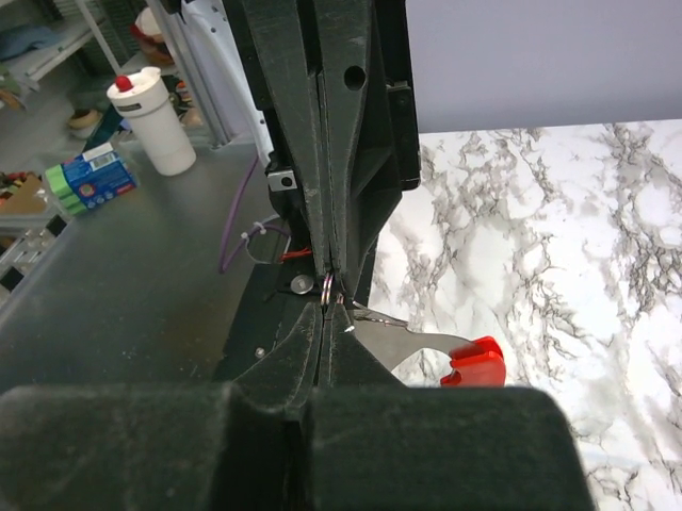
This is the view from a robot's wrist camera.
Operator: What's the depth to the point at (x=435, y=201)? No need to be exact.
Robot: Roughly 60 cm from the viewpoint.
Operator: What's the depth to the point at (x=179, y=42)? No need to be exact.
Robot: Roughly 68 cm from the viewpoint.
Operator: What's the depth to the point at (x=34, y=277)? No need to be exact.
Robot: Roughly 64 cm from the viewpoint.
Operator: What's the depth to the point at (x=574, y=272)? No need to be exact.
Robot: Roughly 48 cm from the viewpoint.
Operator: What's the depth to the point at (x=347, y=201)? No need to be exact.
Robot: Roughly 15 cm from the viewpoint.
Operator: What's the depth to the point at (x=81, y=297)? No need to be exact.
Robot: Roughly 59 cm from the viewpoint.
